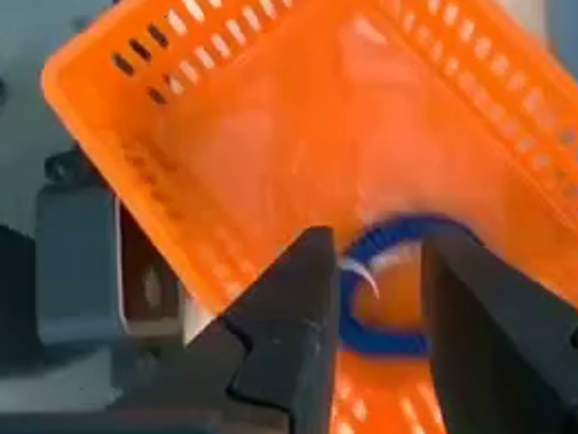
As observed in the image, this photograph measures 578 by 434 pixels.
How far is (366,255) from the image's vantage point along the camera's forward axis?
234 mm

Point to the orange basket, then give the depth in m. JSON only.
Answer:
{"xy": [351, 149], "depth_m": 0.242}

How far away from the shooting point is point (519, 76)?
19.9 cm

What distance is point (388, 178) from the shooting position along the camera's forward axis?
23.9cm

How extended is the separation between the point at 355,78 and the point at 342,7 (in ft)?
0.087

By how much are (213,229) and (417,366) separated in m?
0.077

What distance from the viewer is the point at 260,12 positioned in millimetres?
240

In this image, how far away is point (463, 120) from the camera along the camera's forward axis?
0.780ft

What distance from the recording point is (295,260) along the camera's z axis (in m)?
0.092

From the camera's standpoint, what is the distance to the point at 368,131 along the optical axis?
0.242m

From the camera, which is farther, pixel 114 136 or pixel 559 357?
pixel 114 136

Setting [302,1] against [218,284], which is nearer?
[218,284]

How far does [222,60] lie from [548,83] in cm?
11.2

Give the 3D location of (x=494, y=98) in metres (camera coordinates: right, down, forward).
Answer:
(0.064, -0.037, 0.219)

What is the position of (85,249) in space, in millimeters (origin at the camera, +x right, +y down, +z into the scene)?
(-56, 8, 205)

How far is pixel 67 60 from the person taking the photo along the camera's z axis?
0.207 meters

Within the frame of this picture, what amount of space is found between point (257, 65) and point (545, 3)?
10.3 cm

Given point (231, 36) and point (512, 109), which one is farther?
point (231, 36)

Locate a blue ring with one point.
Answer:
(382,302)
